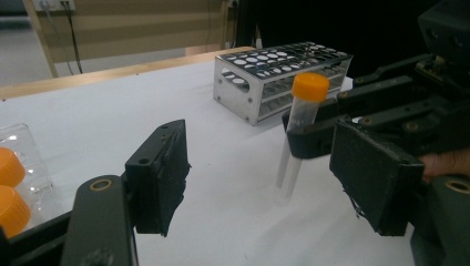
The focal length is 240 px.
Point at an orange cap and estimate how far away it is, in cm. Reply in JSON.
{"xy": [310, 85], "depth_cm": 13.9}
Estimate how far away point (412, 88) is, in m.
0.162
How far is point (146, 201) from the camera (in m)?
0.076
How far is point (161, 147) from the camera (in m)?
0.081
